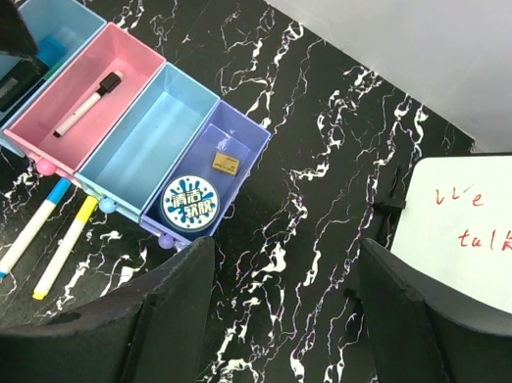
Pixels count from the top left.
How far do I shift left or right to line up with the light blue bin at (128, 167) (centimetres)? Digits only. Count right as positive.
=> -19.3
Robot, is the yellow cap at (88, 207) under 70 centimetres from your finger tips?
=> Yep.
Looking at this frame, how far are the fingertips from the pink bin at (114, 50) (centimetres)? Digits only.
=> 43.6
